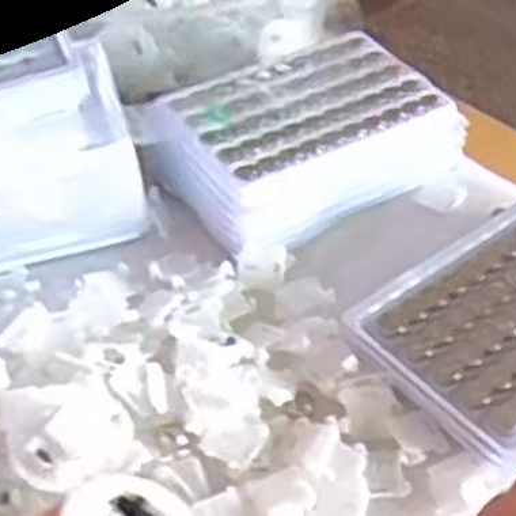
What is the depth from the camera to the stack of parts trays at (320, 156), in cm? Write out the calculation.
Edge pixels: (170, 192), (449, 96)
Real size across the view: about 14.2 cm
Size in the image = sqrt((449 - 170)^2 + (192 - 96)^2) = 295 px
Focal length: about 970 px
Depth = focal length * real size / size in the image = 970 * 14.2 / 295 = 46.7 cm
